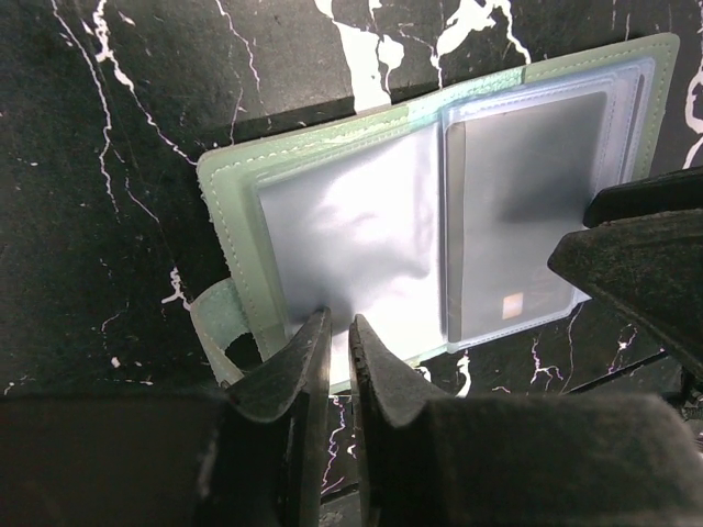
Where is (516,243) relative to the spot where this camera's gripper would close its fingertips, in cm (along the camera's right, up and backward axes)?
(6.5, 2.7, -0.7)

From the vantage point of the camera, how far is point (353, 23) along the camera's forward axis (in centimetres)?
11.0

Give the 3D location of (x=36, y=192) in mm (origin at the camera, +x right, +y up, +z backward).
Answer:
(-75, 18, -105)

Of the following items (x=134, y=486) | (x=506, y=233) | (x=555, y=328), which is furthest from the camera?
(x=555, y=328)

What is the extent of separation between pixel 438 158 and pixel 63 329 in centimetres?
12.3

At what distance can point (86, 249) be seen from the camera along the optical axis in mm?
115

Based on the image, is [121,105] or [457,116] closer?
[121,105]

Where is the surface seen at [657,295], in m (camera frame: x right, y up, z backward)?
(0.079, -0.007, -0.108)

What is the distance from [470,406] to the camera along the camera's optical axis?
34mm

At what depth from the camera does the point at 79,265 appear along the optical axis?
116 millimetres

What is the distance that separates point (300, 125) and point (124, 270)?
64mm

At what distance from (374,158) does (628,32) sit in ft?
0.32

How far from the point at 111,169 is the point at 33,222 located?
0.02 m

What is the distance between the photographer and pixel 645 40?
0.461ft

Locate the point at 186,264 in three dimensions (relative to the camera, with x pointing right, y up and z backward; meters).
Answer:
(-0.046, 0.001, -0.126)

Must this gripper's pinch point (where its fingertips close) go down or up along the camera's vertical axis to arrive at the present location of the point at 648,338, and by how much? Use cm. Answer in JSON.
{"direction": "down", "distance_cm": 2.2}

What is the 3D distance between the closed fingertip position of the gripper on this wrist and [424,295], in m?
0.04

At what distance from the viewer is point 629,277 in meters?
0.11

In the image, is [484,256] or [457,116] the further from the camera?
[484,256]

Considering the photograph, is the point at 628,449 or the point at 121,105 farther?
the point at 121,105

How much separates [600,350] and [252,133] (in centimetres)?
21.2

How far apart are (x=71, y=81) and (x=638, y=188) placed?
0.16 metres

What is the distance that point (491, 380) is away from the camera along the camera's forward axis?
0.675ft

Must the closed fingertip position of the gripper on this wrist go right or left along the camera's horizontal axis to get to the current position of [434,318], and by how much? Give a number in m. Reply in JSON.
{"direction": "right", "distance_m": 0.037}

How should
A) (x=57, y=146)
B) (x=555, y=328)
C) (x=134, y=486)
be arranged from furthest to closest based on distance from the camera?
(x=555, y=328), (x=57, y=146), (x=134, y=486)

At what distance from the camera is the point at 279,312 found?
0.14 m

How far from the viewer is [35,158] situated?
10.1 centimetres
